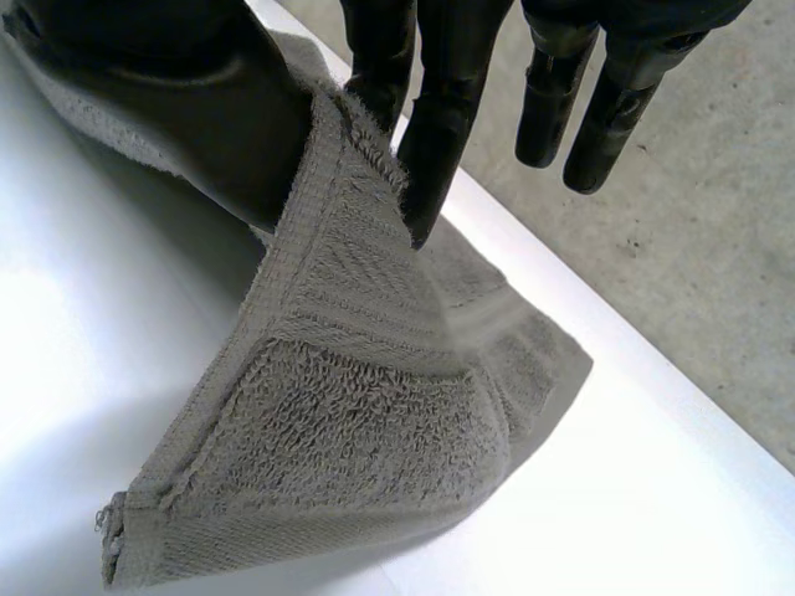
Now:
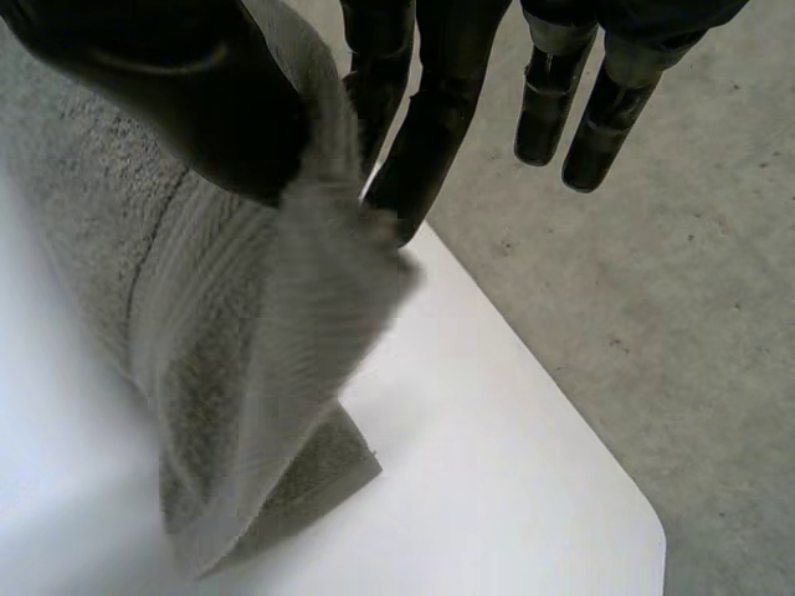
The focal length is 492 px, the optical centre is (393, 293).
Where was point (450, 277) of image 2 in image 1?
[571, 288]
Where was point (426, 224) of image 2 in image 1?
[528, 230]
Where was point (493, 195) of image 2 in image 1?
[611, 187]
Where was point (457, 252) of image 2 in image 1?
[570, 259]
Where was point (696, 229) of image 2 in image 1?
out of view
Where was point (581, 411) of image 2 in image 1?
[759, 439]
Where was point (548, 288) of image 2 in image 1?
[695, 290]
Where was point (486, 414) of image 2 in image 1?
[667, 453]
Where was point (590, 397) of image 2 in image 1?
[770, 421]
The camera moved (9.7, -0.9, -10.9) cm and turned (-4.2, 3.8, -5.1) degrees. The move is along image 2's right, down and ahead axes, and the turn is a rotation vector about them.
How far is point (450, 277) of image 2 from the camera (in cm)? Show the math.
Match in image 1: (571, 288)
Lens distortion: small
Without the rotation = (571, 288) rotated by (4.2, -3.8, 5.1) degrees = (537, 267)
Parallax in x = 537 - 450 = 87 px
Pixels from centre = 537 - 393 = 144 px
Depth = (focal length * move right - pixels from centre * move ahead) / parallax = (492 * 9.7 - 144 * (-10.9)) / 87 = (4772.4 - (-1569.6)) / 87 = 6342 / 87 = 72.9 cm
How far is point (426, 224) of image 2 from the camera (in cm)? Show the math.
Match in image 1: (528, 230)
Lens distortion: small
Without the rotation = (528, 230) rotated by (4.2, -3.8, 5.1) degrees = (501, 205)
Parallax in x = 501 - 426 = 75 px
Pixels from centre = 501 - 393 = 108 px
Depth = (focal length * move right - pixels from centre * move ahead) / parallax = (492 * 9.7 - 108 * (-10.9)) / 75 = (4772.4 - (-1177.2)) / 75 = 5949.6 / 75 = 79.3 cm
